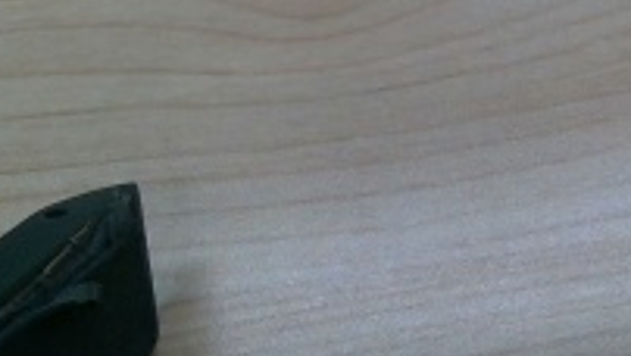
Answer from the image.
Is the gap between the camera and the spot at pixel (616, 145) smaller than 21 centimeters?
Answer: yes
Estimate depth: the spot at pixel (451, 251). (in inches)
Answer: 3.9 inches
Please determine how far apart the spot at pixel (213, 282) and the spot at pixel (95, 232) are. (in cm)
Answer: 2.8 centimeters
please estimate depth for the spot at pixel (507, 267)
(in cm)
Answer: 9.7 centimeters
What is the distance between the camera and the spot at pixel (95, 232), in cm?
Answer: 7.7 centimeters
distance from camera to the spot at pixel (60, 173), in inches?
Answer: 4.5 inches
